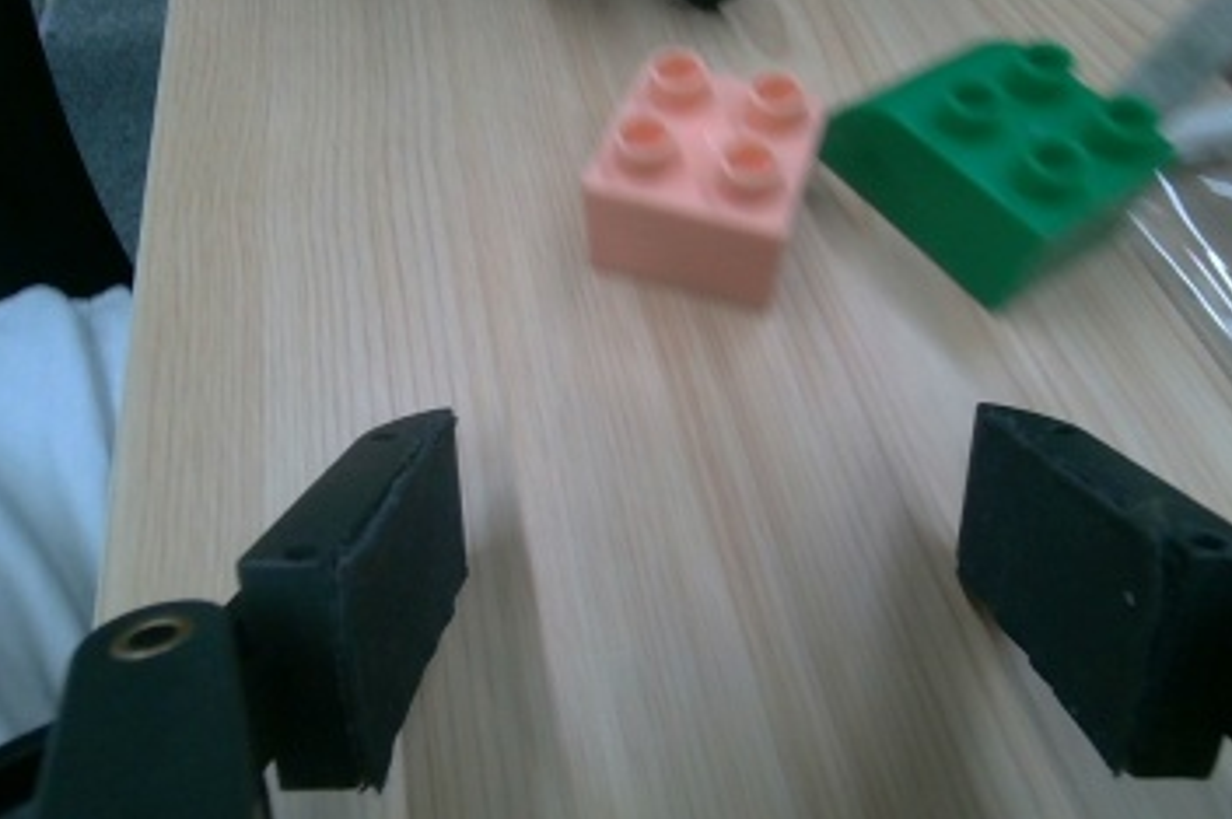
How far does the camera sit from the orange brick? In cm, please. -> 11.3 cm
Set the gripper width for the orange brick: how wide is it? In cm, please. -> 3.2 cm
